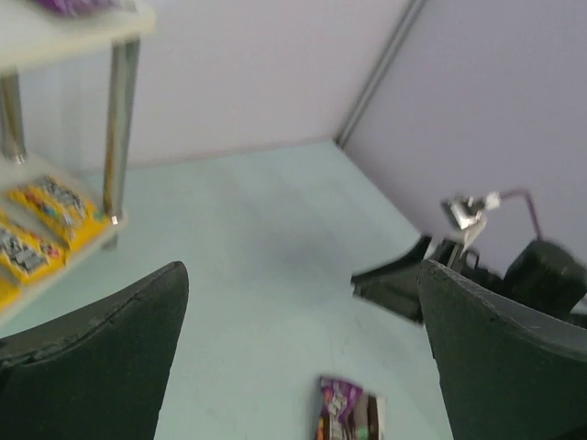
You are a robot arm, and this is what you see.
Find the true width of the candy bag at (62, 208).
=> 2.3 inches
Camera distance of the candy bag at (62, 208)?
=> 19.1 inches
